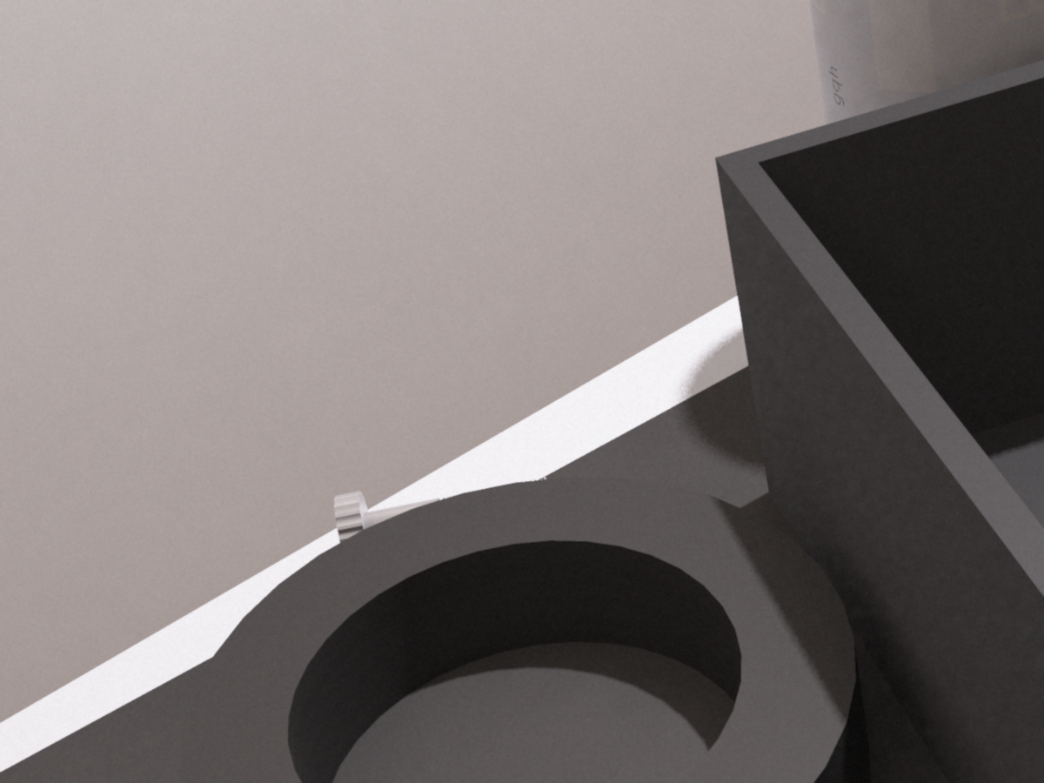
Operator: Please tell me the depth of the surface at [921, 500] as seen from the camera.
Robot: Maybe 34.1 centimeters.
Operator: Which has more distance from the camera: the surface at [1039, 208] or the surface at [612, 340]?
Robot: That would be the surface at [612, 340].
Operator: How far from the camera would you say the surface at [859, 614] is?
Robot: Close to 40.4 centimeters.
